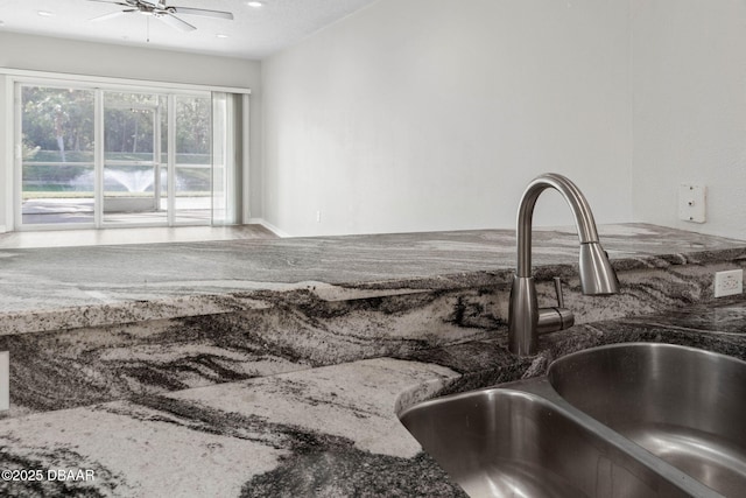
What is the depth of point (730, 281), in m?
1.337
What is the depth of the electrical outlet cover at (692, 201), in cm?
160.6
